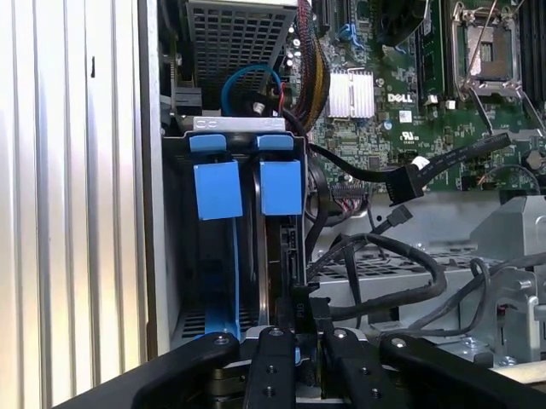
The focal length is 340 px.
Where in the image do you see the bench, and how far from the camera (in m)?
(69, 214), 0.288 m

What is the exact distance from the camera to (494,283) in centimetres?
21.2

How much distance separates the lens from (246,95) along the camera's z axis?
0.765 ft

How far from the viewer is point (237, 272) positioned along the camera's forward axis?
0.197 meters

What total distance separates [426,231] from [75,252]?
33.1 centimetres

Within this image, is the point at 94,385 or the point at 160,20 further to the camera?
the point at 94,385

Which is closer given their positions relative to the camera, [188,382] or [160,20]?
[188,382]

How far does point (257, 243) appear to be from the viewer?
0.551 feet

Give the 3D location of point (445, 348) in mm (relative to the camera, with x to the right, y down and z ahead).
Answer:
(113, 92, 219)

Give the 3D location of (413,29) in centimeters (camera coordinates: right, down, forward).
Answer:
(11.1, -14.1, 26.4)

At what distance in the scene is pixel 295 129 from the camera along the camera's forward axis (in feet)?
0.741

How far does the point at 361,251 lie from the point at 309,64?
7.08 inches

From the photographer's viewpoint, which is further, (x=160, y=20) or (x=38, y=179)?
(x=38, y=179)

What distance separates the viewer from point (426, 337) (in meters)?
0.229

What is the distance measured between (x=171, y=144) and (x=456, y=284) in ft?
0.710

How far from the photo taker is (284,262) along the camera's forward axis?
0.168 meters

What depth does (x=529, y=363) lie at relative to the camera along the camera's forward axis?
0.581ft

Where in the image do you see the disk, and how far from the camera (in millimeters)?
[281, 187], 163 millimeters
